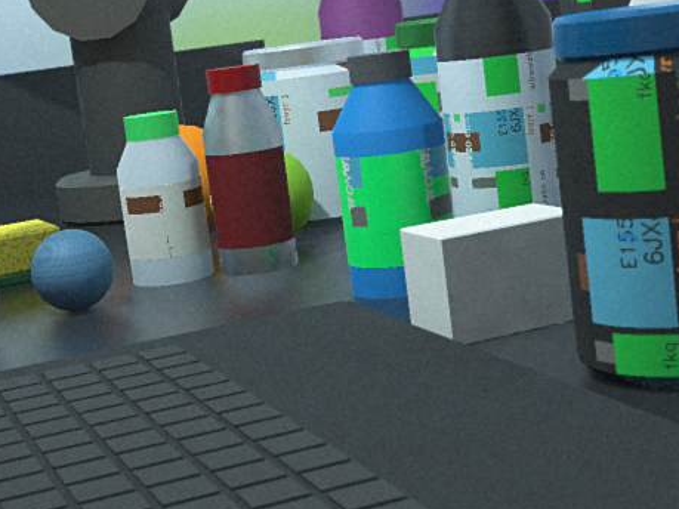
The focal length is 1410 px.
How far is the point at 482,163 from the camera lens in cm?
72.9

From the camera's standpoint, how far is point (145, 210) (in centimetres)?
77.1

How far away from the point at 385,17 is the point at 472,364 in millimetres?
536

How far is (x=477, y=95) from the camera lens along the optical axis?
723 mm

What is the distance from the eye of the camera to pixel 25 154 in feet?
4.636

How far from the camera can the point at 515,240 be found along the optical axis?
558 millimetres

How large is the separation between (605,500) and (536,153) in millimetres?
406

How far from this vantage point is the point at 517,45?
2.349 ft

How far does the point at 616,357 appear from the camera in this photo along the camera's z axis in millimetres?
466

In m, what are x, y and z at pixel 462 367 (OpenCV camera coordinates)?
(0.041, 0.038, 0.476)

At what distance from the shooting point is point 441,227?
571 mm

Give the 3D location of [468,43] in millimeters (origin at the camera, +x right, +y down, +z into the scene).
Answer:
(66, -108, 719)

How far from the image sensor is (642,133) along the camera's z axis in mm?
443

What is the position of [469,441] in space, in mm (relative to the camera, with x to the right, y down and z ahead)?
(37, 52, 396)
